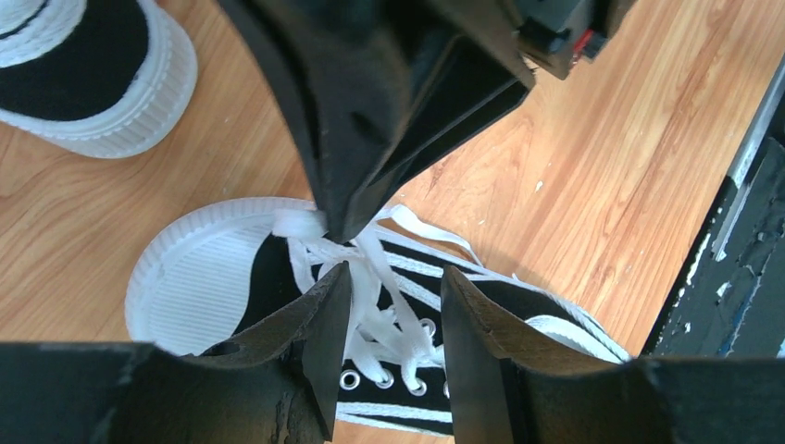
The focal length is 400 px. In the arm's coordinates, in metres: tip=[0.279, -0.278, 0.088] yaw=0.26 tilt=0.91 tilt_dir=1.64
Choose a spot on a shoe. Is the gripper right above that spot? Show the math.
Shoe: pixel (99, 55)
Where the gripper would land: (378, 264)
Gap right in the picture ≈ -0.101 m
Gap up in the picture ≈ 0.072 m
Picture right, in the arm's axes = (cos(yaw), sin(yaw)) = (cos(0.26), sin(0.26)) = (0.966, 0.257)
Picture up, in the arm's axes = (-sin(yaw), cos(yaw)) = (-0.257, 0.966)
Move = gap right · picture right + gap up · picture up = -0.101 · (0.966, 0.257) + 0.072 · (-0.257, 0.966) = (-0.116, 0.044) m
Goal = tip + move = (0.279, -0.278) + (-0.116, 0.044) = (0.163, -0.234) m
Distance to move = √((-0.116)² + 0.044²) = 0.124 m
Lined up (within 0.02 m)? 0.124 ≥ 0.02, so no
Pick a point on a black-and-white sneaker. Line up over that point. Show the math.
Black-and-white sneaker: pixel (241, 249)
Where the gripper would land: (378, 264)
Gap right in the picture ≈ -0.059 m
Gap up in the picture ≈ 0.006 m
Picture right, in the arm's axes = (cos(yaw), sin(yaw)) = (cos(0.26), sin(0.26)) = (0.966, 0.257)
Picture up, in the arm's axes = (-sin(yaw), cos(yaw)) = (-0.257, 0.966)
Move = gap right · picture right + gap up · picture up = -0.059 · (0.966, 0.257) + 0.006 · (-0.257, 0.966) = (-0.059, -0.009) m
Goal = tip + move = (0.279, -0.278) + (-0.059, -0.009) = (0.220, -0.287) m
Distance to move = √((-0.059)² + (-0.009)²) = 0.060 m
Lined up before the move (within 0.02 m)? 0.060 ≥ 0.02, so no
